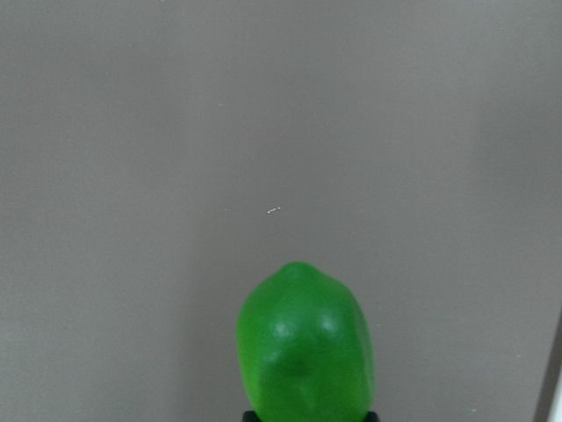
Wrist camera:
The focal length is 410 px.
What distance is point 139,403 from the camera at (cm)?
35.3 centimetres
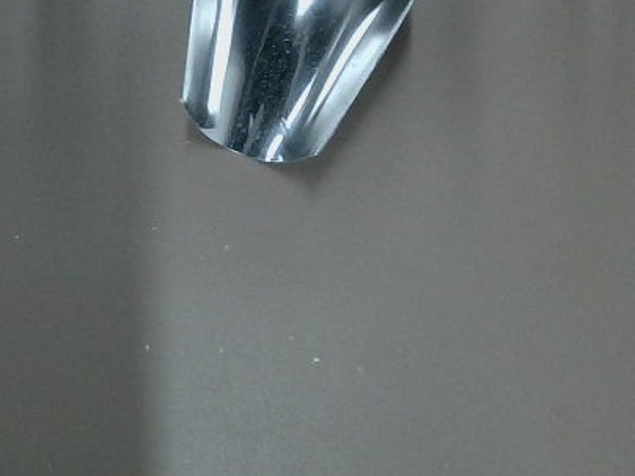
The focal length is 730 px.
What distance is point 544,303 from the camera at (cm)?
36.5 centimetres
